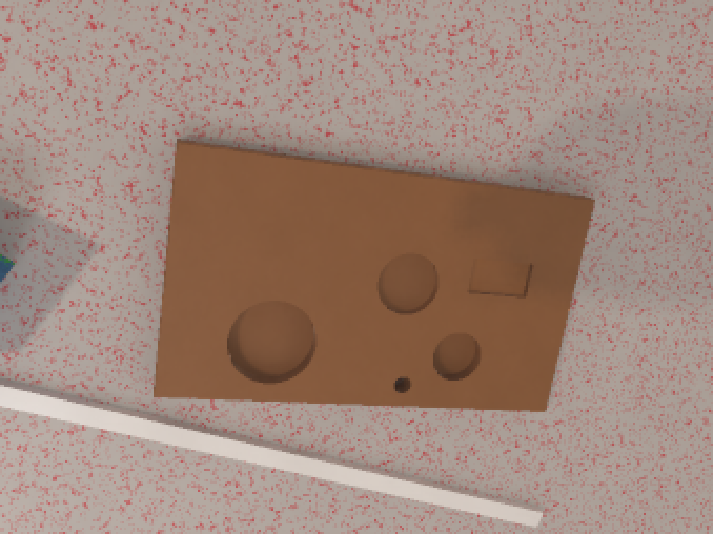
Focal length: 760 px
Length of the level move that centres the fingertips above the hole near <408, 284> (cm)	4.9
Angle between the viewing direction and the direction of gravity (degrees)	20
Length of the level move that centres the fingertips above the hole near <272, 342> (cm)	3.6
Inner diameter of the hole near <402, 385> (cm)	0.8
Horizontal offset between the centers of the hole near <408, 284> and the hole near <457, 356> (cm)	4.1
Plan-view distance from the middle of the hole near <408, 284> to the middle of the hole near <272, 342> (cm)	6.0
